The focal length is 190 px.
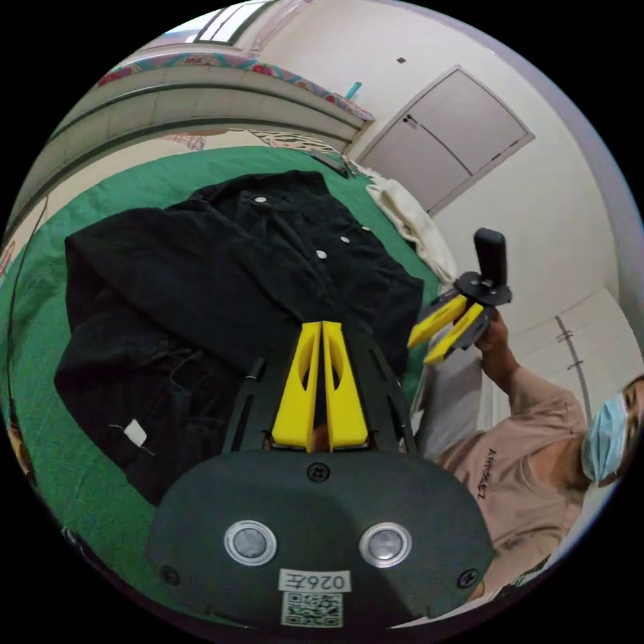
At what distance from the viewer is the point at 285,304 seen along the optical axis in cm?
24.0

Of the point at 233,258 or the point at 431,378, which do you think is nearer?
the point at 233,258

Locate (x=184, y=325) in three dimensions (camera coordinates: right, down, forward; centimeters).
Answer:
(-14.4, -0.4, 16.3)

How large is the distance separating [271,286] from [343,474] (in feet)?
0.754

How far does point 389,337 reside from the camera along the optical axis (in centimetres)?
33.4

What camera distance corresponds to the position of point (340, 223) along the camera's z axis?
0.390 meters

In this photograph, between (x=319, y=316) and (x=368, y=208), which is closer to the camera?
(x=319, y=316)

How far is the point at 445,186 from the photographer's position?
1.442 meters

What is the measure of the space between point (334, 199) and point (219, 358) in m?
0.470

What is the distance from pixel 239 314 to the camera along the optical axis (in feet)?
0.671

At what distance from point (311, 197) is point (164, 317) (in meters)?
0.401

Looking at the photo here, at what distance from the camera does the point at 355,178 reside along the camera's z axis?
0.659 m

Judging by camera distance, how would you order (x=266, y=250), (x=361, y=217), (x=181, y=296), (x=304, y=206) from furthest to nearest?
(x=361, y=217)
(x=304, y=206)
(x=266, y=250)
(x=181, y=296)

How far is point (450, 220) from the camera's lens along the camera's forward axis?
1656 millimetres

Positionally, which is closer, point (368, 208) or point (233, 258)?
point (233, 258)

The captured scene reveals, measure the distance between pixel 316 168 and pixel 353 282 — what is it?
0.494 meters

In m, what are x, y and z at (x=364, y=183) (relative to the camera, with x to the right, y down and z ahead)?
(0.178, -0.646, 0.683)

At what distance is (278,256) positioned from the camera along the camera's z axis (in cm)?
26.1

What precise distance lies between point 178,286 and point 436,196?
2.449m

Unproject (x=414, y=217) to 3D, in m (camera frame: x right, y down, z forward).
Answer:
(0.367, -0.454, 0.638)

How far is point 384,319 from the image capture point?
0.341m

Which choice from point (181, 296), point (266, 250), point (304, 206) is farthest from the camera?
point (304, 206)

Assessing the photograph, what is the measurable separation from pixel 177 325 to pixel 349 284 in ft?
0.887
